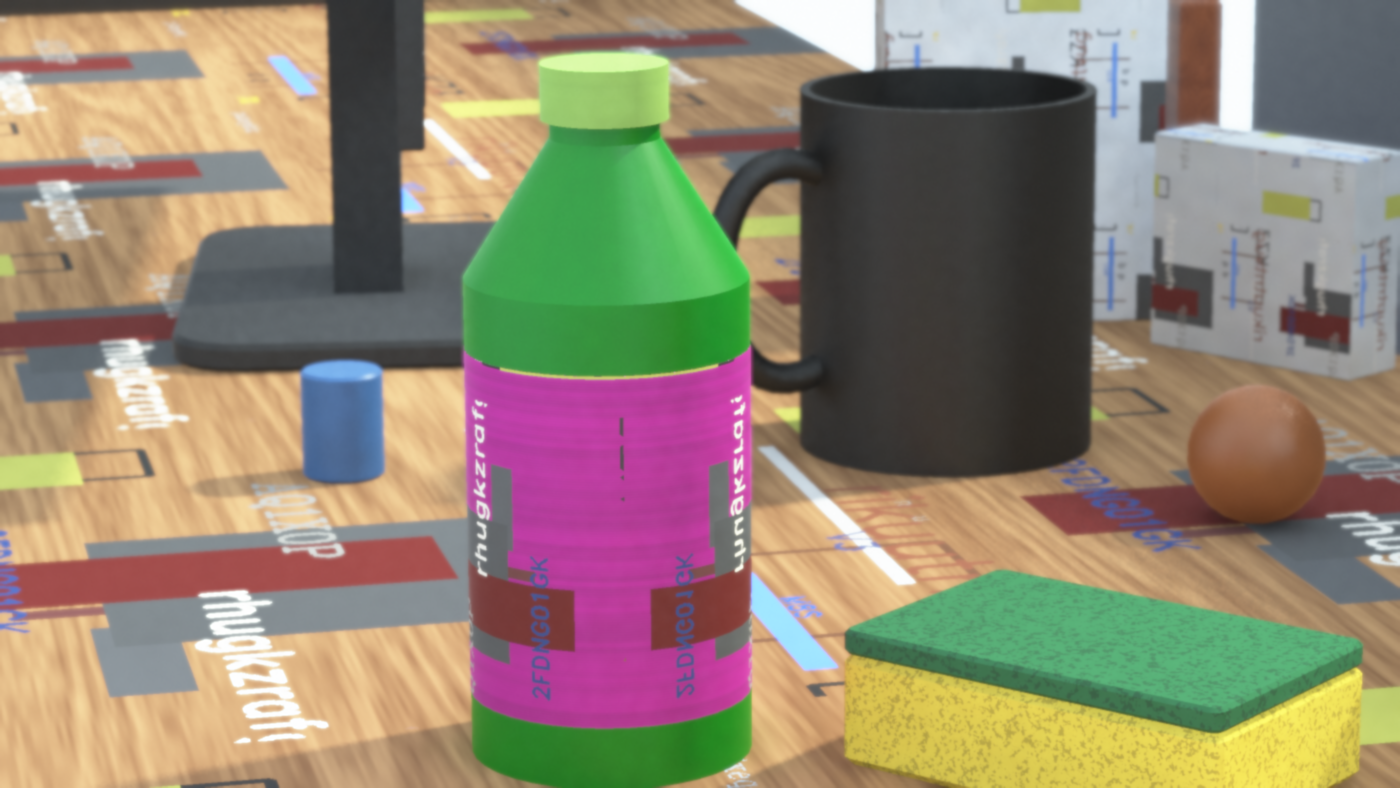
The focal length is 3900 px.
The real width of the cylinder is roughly 0.025m.
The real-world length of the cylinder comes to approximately 0.037m.
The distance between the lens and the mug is 1.164m.
